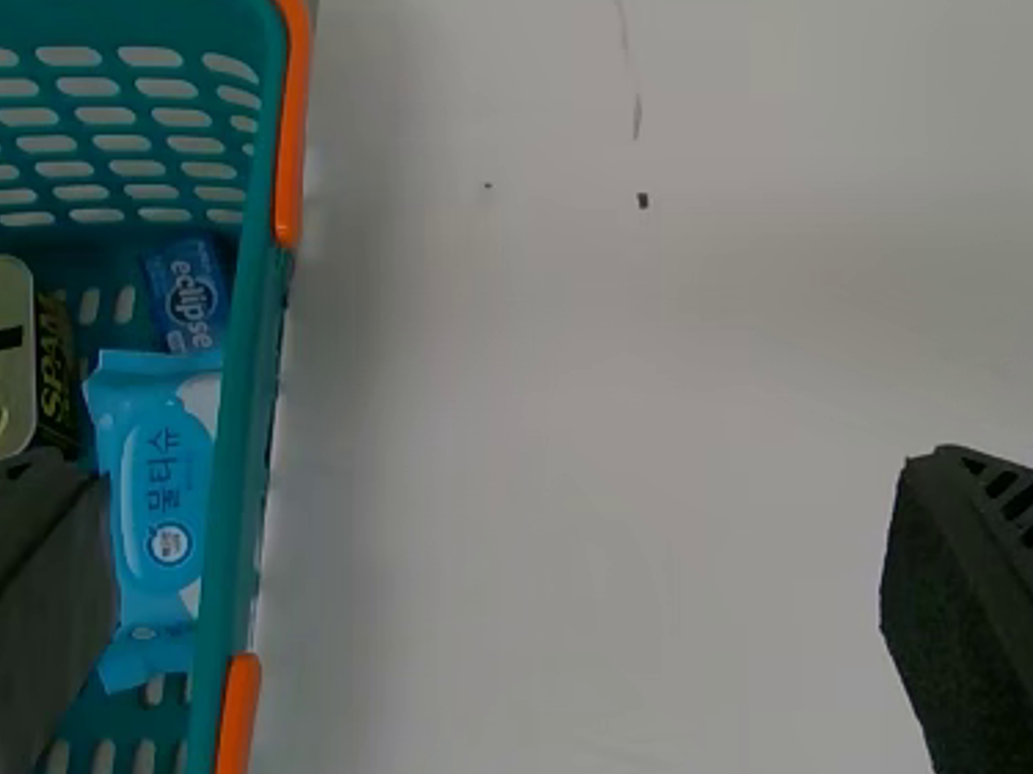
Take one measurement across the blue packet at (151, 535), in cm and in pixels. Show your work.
Real size ≈ 14.1 cm
Edge pixels: (151, 353), (151, 676)
Size in pixels = 676 − 353 = 323 px
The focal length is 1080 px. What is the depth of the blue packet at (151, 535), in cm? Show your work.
Depth = focal length × real size / size in pixels = 1080 × 14.1 / 323 = 47.1 cm
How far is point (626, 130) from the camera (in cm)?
40.7
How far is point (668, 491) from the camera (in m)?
0.362
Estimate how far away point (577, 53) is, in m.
0.418
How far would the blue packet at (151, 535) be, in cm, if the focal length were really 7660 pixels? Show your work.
Depth = focal length × real size / size in pixels = 7660 × 14.1 / 323 = 334.4 cm
